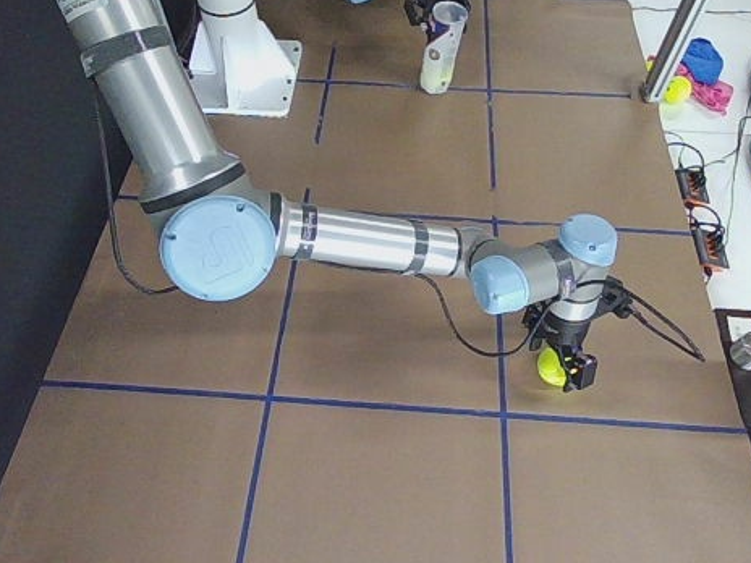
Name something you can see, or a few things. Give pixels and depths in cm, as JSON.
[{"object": "black orange connector strip", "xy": [709, 241], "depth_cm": 128.8}, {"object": "tennis ball on desk", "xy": [678, 91], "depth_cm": 155.0}, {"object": "blue cloth", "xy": [703, 60], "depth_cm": 167.1}, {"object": "pink cloth", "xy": [717, 96], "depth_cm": 158.1}]
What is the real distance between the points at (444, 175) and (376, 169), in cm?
15.0
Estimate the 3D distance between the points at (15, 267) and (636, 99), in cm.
138.3
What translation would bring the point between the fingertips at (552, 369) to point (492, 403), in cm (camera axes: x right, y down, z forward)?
-10.1, 5.9, 0.5
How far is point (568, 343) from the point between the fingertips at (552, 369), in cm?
12.4
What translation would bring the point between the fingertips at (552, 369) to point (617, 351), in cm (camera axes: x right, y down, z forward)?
13.4, -1.8, 6.0
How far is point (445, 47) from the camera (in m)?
1.326
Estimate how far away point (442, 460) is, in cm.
96.6
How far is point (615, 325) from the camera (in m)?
1.104
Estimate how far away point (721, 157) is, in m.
1.484
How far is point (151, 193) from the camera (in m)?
0.616
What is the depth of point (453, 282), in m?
1.155
